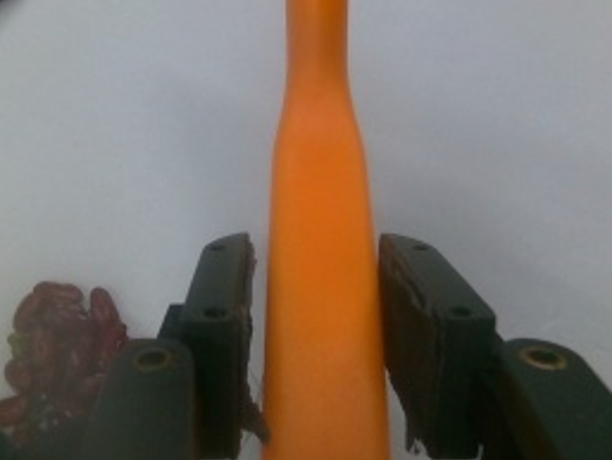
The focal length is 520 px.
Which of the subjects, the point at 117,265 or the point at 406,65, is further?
the point at 406,65

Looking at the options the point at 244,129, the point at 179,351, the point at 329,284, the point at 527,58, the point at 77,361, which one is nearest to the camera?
the point at 179,351

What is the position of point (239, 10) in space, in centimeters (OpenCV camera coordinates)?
(-3.1, -10.2, 24.1)

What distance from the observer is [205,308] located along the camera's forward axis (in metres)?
0.076

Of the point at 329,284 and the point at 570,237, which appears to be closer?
the point at 329,284

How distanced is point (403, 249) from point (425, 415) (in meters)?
0.031

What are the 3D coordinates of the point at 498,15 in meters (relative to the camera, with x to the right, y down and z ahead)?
(0.086, -0.096, 0.242)

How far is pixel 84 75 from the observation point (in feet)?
0.723

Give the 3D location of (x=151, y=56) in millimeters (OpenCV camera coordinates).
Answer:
(-69, -77, 227)

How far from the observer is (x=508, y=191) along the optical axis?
0.195 metres

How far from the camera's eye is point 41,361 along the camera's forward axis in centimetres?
15.8

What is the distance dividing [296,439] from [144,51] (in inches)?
7.87

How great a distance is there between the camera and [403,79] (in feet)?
0.726

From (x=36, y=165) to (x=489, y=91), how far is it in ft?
0.605

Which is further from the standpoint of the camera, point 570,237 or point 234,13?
point 234,13

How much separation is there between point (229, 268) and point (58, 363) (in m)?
0.101

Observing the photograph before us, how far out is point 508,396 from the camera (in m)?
0.065

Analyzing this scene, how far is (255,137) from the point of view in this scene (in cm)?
20.5

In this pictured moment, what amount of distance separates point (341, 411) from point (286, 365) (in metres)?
0.011

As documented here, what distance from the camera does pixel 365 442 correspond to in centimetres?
7.7

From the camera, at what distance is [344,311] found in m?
0.089

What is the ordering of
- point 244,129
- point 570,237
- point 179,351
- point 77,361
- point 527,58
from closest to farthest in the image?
point 179,351 < point 77,361 < point 570,237 < point 244,129 < point 527,58

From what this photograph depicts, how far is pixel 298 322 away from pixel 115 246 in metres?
0.114
